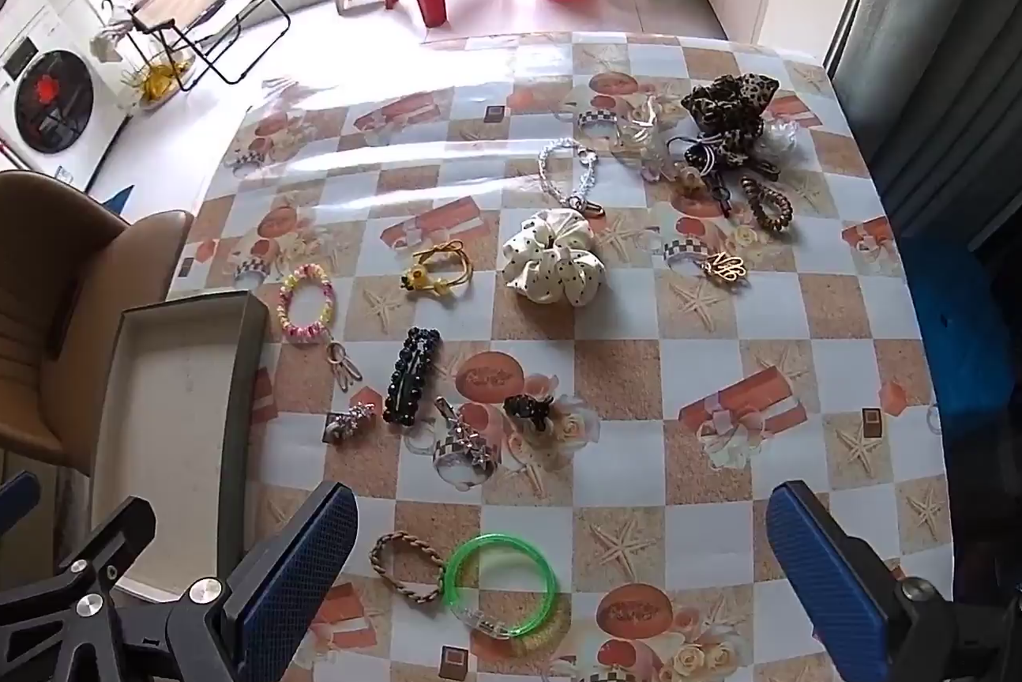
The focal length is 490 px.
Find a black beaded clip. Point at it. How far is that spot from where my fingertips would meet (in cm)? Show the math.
Where the fingertips would meet: at (563, 482), depth ≈ 12.9 cm
Black beaded clip: at (412, 367), depth ≈ 36.7 cm
Ahead = object depth − fingertip depth = 36.7 − 12.9 = 23.8 cm
Right of the fingertips ≈ -11.6 cm
Down from the fingertips ≈ -2.2 cm
Straight-line distance = √(ahead² + right² + down²) = √(23.8² + (-11.6)² + (-2.2)²) = 26.6 cm
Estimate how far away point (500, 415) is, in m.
0.360
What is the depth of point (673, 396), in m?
0.359
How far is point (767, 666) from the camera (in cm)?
27.3
